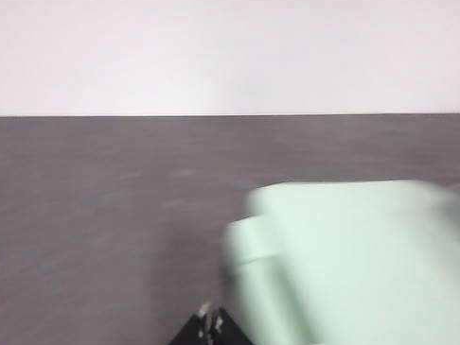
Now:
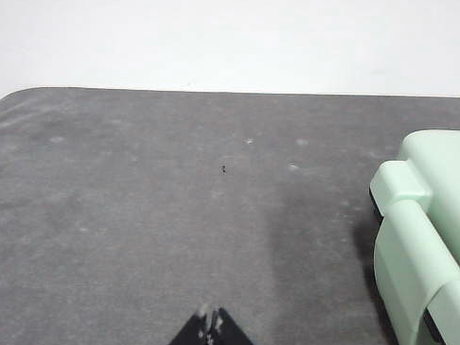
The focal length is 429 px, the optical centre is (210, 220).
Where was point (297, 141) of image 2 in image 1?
[178, 172]
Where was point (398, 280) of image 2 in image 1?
hidden
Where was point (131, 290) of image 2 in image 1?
out of view
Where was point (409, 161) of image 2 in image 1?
[258, 220]
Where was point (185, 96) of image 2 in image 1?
[65, 123]
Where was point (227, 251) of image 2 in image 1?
[111, 306]
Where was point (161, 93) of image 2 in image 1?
[39, 119]
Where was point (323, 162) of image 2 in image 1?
[200, 195]
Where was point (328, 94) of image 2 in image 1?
[206, 114]
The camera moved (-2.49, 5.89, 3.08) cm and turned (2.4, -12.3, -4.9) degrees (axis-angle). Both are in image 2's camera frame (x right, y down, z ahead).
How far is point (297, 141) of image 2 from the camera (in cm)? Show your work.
In image 1: (178, 172)
Lens distortion: small
Without the rotation = (178, 172) rotated by (-2.4, 12.3, 4.9) degrees = (274, 191)
Shift in y = 191 - 141 = 50 px
Pixels from centre = 191 - 220 = -29 px
Depth = (focal length * move down - pixels from centre * move ahead) / shift = (429 * 5.89 - (-29) * 3.08) / 50 = (2526.81 - (-89.32)) / 50 = 2616.13 / 50 = 52.3 cm
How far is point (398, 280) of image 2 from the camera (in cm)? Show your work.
In image 1: hidden, so can't triangulate
Estimated depth: about 24.0 cm
